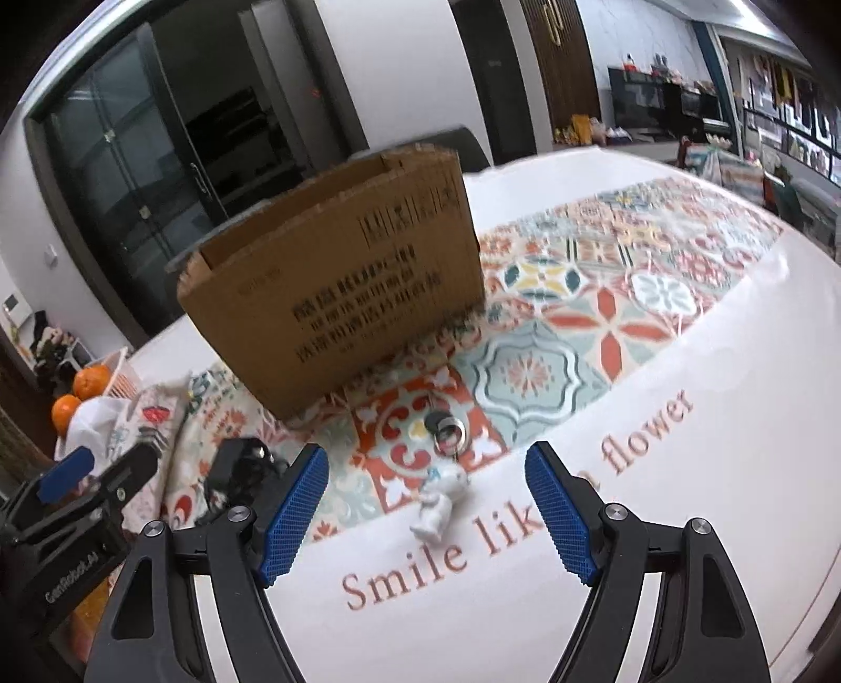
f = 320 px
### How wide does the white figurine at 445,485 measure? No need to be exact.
2 centimeters, roughly.

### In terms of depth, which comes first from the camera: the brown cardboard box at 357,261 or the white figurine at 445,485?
That would be the white figurine.

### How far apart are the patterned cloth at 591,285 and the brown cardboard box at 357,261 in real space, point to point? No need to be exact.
Somewhere around 23 centimeters.

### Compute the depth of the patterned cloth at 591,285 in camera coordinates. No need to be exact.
Close to 29 centimeters.

